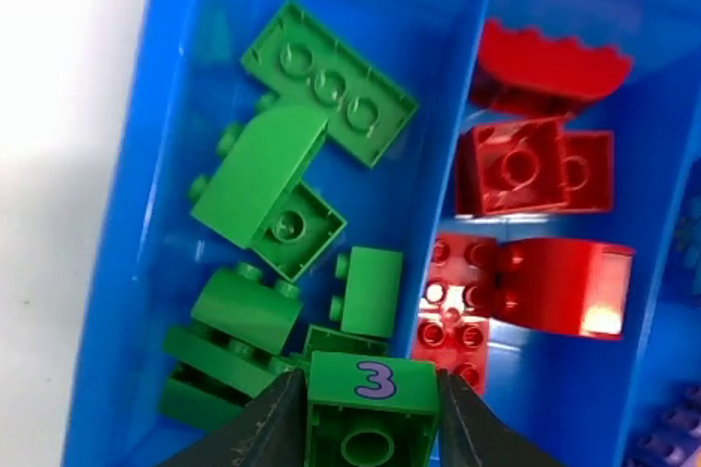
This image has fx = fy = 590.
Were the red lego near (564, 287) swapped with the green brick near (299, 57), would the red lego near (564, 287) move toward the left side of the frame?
yes

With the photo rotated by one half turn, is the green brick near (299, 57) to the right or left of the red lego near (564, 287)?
right

